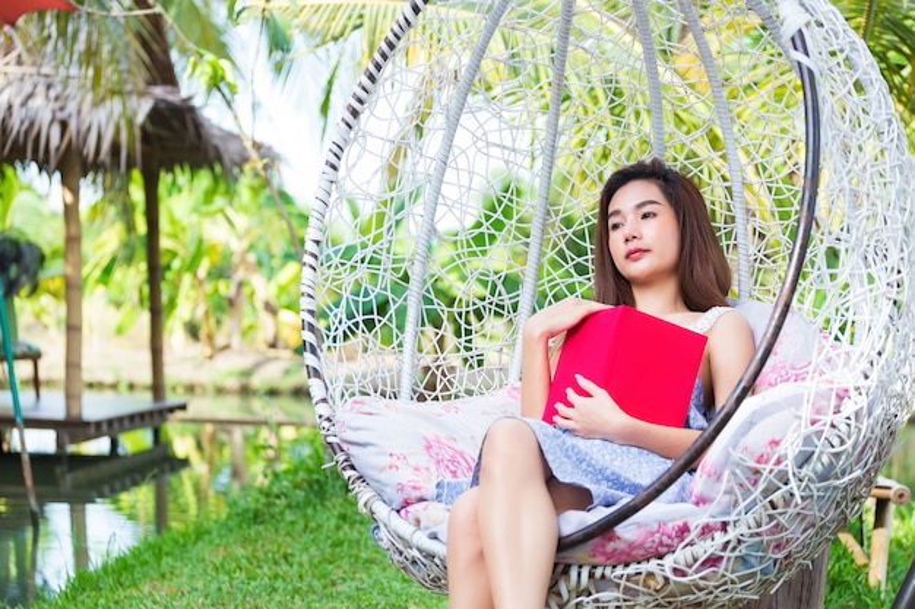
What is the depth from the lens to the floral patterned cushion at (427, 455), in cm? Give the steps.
Opposite edges: (335, 426), (518, 413)
Actual span across the view ≈ 33.6 cm
Span in pixels = √((518 - 335)² + (426 - 413)²) = 183 px
Focal length ≈ 1170 px
Depth = focal length · actual span / span in pixels = 1170 · 33.6 / 183 = 214.8 cm
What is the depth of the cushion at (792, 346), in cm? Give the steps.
Opposite edges: (733, 300), (836, 365)
Actual span across the view ≈ 21.4 cm
Span in pixels = √((836 - 733)² + (365 - 300)²) = 122 px
Depth = focal length · actual span / span in pixels = 1170 · 21.4 / 122 = 205.2 cm
